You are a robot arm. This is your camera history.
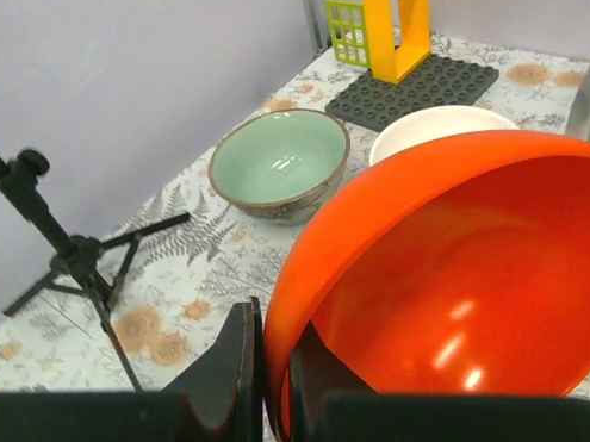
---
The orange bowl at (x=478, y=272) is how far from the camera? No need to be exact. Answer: 7 in
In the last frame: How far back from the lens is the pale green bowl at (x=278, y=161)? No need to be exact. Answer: 18 in
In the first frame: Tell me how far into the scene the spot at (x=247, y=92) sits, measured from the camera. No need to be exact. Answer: 25 in
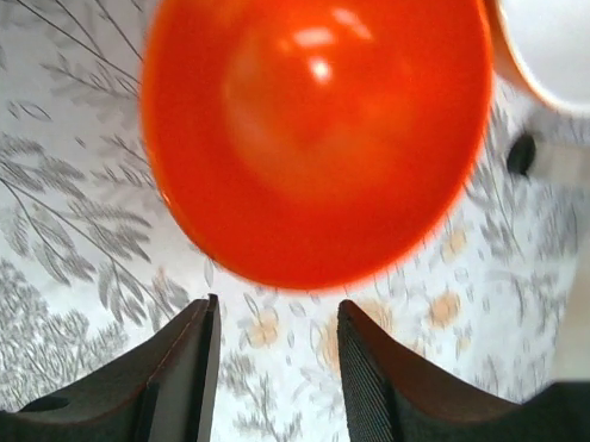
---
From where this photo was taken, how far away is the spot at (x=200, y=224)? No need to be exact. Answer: 5 in
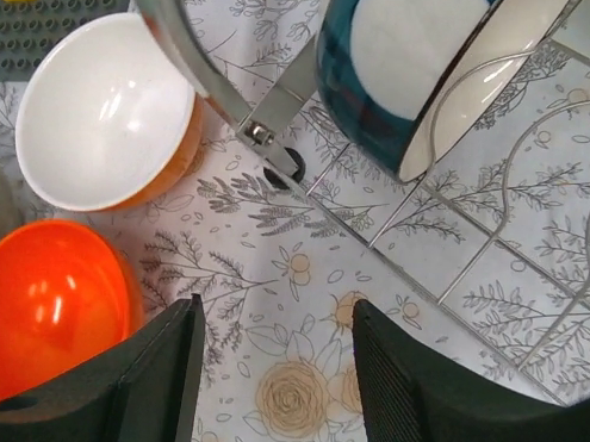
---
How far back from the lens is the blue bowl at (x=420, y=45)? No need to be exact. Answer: 6 in
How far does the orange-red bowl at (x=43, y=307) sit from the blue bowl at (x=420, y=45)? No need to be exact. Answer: 10 in
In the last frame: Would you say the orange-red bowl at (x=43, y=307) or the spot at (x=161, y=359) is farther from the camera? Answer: the orange-red bowl at (x=43, y=307)
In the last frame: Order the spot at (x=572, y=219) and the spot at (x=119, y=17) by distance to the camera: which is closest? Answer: the spot at (x=572, y=219)
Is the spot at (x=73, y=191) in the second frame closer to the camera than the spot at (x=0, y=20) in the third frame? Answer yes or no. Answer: yes
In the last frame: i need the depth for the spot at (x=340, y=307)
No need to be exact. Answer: 11 in
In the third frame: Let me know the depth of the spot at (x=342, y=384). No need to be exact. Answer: 10 in
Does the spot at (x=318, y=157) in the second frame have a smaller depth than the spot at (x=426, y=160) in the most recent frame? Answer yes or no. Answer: yes
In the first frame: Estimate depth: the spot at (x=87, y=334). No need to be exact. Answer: 17 in
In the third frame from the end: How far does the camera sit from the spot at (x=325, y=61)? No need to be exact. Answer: 25 in
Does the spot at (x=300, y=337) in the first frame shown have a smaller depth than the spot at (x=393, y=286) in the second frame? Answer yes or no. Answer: yes
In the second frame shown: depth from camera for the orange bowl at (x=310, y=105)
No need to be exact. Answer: 7 in
